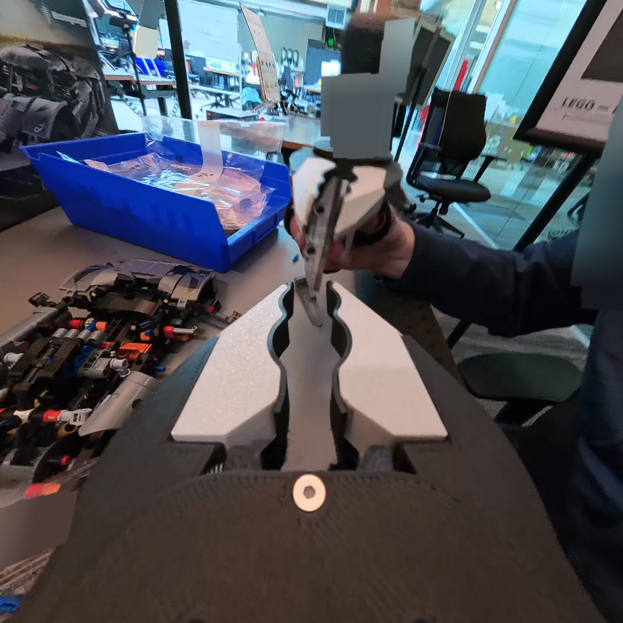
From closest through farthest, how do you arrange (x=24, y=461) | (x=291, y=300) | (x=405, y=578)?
1. (x=405, y=578)
2. (x=291, y=300)
3. (x=24, y=461)

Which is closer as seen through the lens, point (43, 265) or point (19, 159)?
point (43, 265)

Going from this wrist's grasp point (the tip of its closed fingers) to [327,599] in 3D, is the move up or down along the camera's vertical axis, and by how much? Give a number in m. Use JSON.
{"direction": "down", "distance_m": 0.057}

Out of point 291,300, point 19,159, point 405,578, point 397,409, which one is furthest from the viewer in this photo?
point 19,159

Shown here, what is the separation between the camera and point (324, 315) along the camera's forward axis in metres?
0.329

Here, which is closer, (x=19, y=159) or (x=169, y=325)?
(x=169, y=325)

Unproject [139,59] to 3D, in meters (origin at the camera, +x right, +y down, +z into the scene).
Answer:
(-1.620, -2.372, 2.464)

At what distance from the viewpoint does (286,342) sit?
0.109 metres

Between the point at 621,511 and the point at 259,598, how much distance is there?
29.4 centimetres

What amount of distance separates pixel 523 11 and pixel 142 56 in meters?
3.920

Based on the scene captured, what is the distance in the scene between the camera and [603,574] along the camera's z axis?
18.8 centimetres

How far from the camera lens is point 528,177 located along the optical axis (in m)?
3.438

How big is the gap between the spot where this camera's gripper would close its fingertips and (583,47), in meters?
0.635

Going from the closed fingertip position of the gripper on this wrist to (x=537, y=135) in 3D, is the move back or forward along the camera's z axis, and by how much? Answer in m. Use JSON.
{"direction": "forward", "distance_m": 0.332}

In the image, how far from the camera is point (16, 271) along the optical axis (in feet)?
1.010

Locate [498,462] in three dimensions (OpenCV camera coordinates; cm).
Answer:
(4.1, 3.3, 5.7)

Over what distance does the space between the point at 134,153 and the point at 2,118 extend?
152 mm

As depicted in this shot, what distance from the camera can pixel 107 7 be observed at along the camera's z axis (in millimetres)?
1954

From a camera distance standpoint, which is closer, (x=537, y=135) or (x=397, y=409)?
(x=397, y=409)

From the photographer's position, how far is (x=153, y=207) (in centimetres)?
31.9

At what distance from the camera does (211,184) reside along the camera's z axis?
42.7 centimetres

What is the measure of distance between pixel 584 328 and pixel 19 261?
2.414 metres

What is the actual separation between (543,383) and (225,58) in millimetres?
5925

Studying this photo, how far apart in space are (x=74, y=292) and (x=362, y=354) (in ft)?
0.920

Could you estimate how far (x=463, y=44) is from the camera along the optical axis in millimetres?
3704

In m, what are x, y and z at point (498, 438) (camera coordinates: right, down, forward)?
(0.044, 0.030, 0.062)

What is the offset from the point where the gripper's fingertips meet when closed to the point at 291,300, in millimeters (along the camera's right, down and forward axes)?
(-10, 10, -25)
